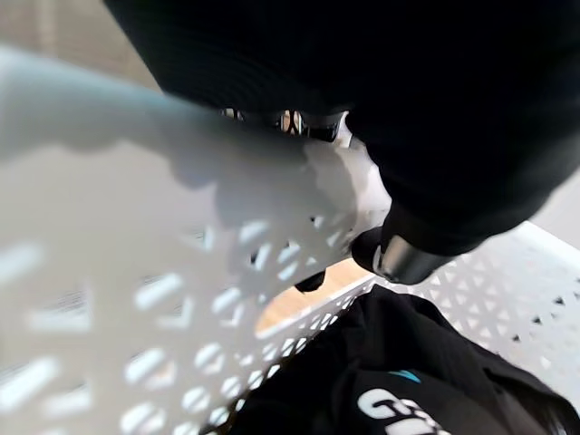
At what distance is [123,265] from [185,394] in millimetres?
46

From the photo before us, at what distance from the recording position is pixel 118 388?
0.060 m

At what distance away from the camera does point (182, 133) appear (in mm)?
48

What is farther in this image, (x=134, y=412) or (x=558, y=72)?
(x=134, y=412)

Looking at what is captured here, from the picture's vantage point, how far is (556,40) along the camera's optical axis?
36mm

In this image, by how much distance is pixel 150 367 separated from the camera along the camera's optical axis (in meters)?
0.062

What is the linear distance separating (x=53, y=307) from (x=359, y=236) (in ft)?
0.302

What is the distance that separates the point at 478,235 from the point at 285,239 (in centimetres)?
4.8

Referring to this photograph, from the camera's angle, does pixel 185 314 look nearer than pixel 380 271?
Yes

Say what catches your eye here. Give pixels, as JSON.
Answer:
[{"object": "black garment", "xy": [408, 380]}]

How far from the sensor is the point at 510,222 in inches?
2.41

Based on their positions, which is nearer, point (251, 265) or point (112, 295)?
point (112, 295)

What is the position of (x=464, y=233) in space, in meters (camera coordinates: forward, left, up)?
(0.064, -0.038, 0.000)

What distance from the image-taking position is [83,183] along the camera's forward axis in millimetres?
37

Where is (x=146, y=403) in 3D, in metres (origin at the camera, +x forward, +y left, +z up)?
(0.066, 0.035, -0.039)

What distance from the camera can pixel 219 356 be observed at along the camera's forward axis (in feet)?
0.265

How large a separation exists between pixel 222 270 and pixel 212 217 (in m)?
0.014

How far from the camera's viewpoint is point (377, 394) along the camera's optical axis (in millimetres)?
123
